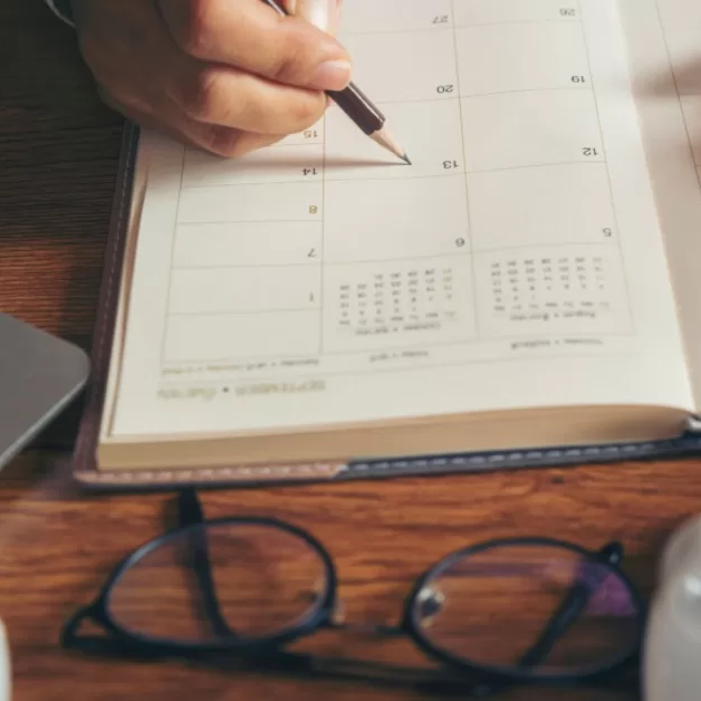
- With the point at (293, 591) as zero, what's the depth of the point at (59, 136), in inches?
- 3.5 inches behind.
- Distance of the point at (8, 509) from the lens, in inches?
- 14.1 inches, roughly.
- From this vantage point, how far off is the glasses lens located at (528, 612), in inches?
- Depth: 13.5 inches.
- Depth estimate for the point at (289, 376), please. In inches, please.
- I'd estimate 14.4 inches.
